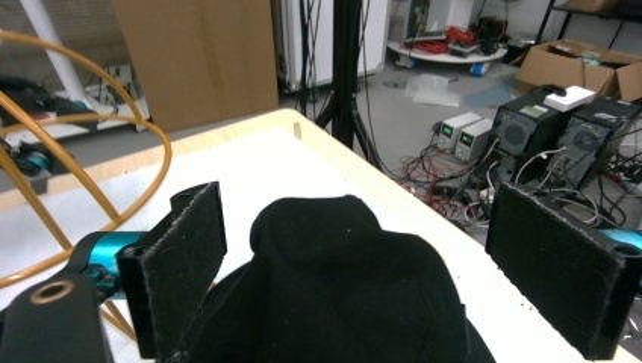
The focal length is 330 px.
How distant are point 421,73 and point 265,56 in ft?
4.359

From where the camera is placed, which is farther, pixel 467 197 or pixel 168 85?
pixel 168 85

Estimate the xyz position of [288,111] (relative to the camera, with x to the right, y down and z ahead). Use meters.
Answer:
(-0.068, -0.146, 0.689)

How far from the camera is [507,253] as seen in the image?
0.091m

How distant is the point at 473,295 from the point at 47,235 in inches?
19.16

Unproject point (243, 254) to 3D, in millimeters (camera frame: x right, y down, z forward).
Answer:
(-87, 82, 365)

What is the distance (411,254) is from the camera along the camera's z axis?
0.661 feet

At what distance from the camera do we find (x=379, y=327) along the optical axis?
172 mm

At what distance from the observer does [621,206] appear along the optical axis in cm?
132.6

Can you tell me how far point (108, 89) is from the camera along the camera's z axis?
79.01 inches

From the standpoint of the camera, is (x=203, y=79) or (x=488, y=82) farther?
(x=488, y=82)

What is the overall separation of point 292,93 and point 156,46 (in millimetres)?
877

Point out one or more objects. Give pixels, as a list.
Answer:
- wire stand (167, 155)

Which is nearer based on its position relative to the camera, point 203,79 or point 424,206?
point 424,206

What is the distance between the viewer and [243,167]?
1.644 ft

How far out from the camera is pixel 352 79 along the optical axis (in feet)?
4.589

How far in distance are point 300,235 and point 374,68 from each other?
2.364 m

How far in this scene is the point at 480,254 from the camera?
372 mm
